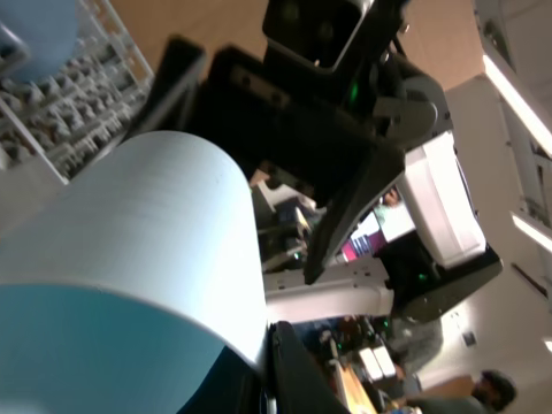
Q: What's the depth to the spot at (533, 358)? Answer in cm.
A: 457.1 cm
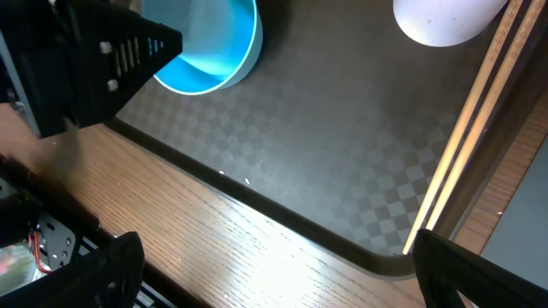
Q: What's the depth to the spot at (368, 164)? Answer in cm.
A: 24.7 cm
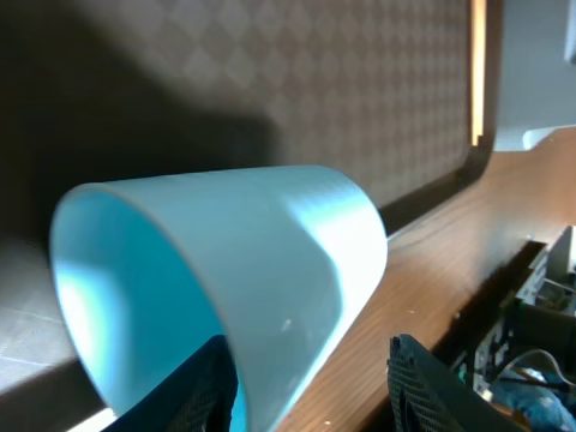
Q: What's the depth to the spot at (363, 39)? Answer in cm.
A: 19.8 cm
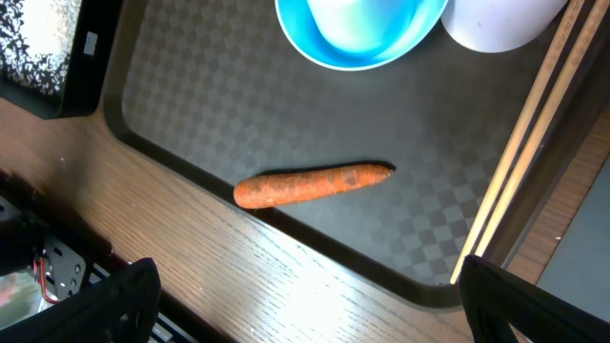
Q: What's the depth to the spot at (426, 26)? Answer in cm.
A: 19.7 cm
